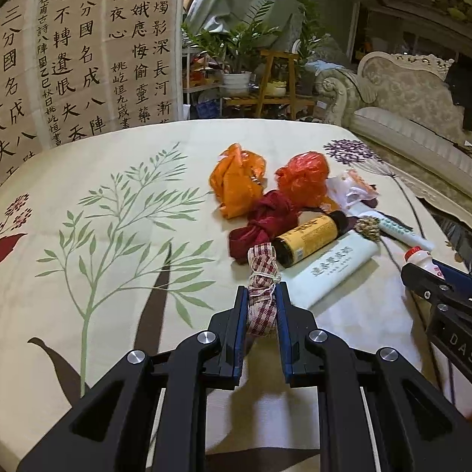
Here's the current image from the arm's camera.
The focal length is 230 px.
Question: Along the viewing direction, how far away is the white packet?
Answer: 0.160 m from the camera.

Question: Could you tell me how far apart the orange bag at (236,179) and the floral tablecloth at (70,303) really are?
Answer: ~0.172 m

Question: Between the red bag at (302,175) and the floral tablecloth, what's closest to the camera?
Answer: It's the floral tablecloth.

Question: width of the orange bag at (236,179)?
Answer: Somewhere near 0.050 m.

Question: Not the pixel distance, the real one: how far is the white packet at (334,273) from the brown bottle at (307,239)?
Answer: They're about 0.032 m apart.

